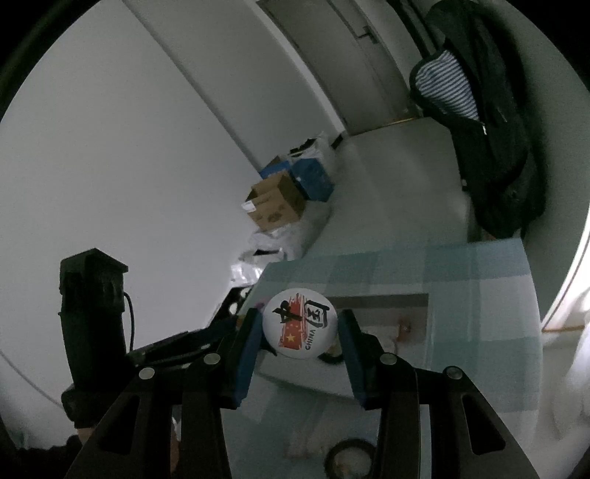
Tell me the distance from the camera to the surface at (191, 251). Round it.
102 cm.
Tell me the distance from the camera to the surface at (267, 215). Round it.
118 cm.
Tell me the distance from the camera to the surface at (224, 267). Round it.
116 cm.
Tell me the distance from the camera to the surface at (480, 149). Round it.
26 cm.
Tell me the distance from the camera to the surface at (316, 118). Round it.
190 cm.
